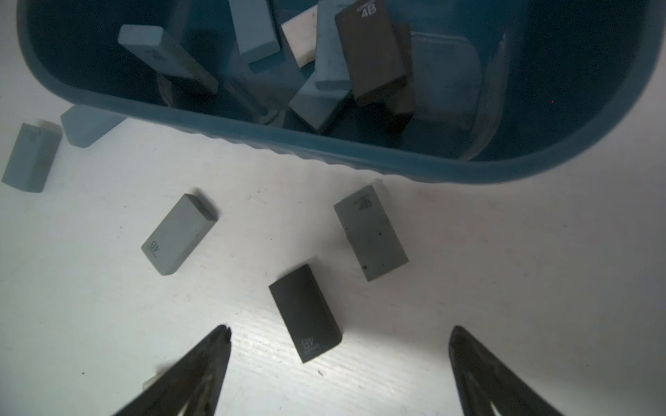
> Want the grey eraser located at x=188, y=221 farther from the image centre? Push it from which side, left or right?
right
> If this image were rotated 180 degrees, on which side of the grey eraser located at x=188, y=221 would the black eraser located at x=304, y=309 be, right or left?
left
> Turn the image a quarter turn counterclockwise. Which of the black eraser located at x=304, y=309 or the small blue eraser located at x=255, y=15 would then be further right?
the black eraser
